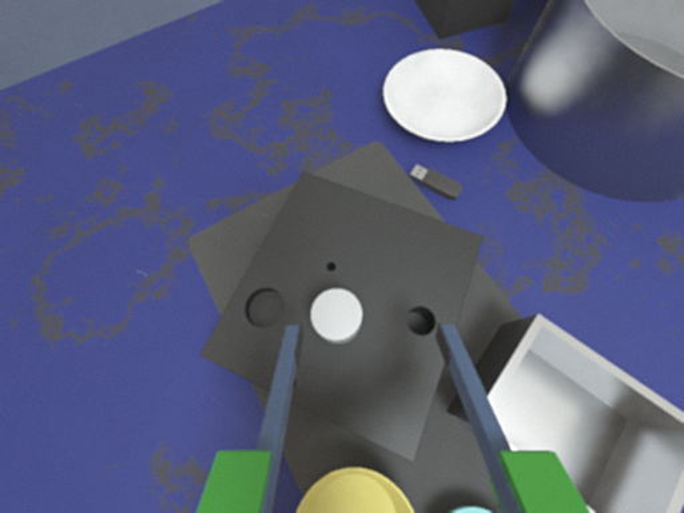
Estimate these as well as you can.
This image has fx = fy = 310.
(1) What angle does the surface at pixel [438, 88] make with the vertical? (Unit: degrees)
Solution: 87 deg
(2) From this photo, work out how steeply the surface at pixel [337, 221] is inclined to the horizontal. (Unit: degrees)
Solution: 0 deg
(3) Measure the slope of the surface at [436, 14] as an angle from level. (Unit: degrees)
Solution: 90 deg
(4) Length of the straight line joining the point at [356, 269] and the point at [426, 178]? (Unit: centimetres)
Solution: 11 centimetres
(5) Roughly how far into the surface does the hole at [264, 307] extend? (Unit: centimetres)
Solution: 1 centimetre
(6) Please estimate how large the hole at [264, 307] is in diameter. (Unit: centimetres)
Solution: 3 centimetres
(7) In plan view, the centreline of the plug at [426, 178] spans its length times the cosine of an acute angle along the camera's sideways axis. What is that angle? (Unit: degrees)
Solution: 34 deg
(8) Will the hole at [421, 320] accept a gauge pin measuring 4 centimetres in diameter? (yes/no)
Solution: no
